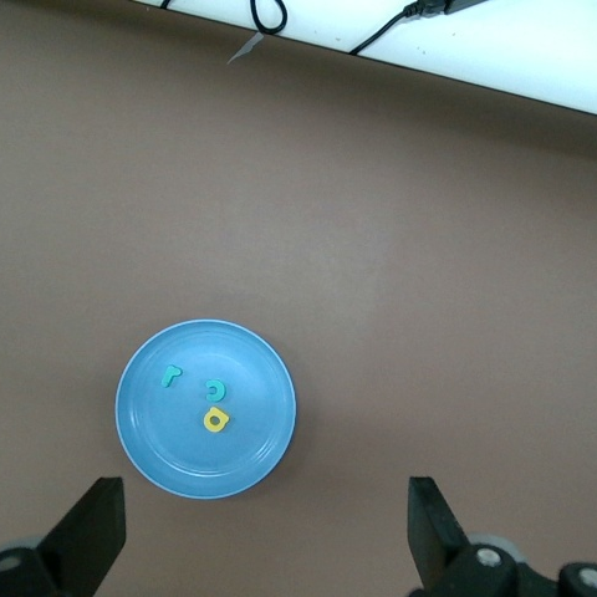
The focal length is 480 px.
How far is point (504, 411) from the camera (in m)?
0.565
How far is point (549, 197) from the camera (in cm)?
57.3
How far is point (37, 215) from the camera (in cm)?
55.5
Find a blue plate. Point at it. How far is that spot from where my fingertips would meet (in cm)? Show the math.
Where the fingertips would meet: pixel (268, 486), depth ~ 16.4 cm
Blue plate: pixel (202, 367), depth ~ 55.3 cm
Forward = object depth - fingertip depth = 55.3 - 16.4 = 38.9 cm
Right of the fingertips ~ -10.0 cm
Down from the fingertips ~ 1.1 cm
Straight-line distance = sqrt(forward**2 + right**2 + down**2) = sqrt(38.9**2 + (-10.0)**2 + 1.1**2) = 40.2 cm
